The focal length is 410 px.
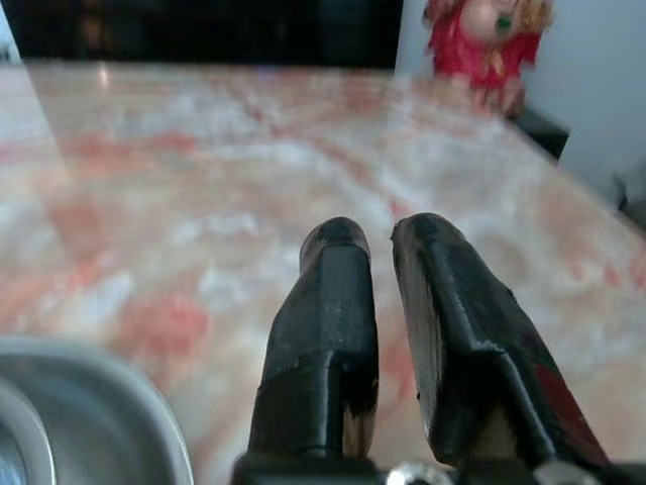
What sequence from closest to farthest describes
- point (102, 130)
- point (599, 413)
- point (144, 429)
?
point (144, 429), point (599, 413), point (102, 130)

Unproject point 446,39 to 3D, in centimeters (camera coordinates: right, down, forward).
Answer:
(33.1, -52.4, 106.0)

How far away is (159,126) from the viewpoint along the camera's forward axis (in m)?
0.474

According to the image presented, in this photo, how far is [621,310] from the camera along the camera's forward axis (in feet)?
0.790

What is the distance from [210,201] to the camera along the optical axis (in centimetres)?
33.1

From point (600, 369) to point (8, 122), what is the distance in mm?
611

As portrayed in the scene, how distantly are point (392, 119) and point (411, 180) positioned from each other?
18.1 cm

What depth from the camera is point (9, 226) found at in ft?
0.956

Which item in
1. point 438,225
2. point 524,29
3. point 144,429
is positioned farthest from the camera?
point 524,29

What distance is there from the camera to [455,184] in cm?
37.3

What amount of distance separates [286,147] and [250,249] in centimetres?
18.9

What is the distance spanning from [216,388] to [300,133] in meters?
0.339

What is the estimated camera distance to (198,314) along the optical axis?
0.228 metres

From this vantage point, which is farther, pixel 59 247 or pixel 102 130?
pixel 102 130

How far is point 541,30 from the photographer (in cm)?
100.5

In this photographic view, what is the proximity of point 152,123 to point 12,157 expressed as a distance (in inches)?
5.78

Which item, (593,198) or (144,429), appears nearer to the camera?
(144,429)

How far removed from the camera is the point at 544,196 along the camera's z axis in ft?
1.185

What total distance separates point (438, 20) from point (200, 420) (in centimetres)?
109.2

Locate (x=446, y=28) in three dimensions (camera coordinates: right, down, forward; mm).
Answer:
(326, -545, 1043)

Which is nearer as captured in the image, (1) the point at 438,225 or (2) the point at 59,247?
(1) the point at 438,225

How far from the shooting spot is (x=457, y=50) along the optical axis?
41.62 inches

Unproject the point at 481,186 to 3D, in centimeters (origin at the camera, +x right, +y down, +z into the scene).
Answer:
(14.9, -4.8, 37.3)
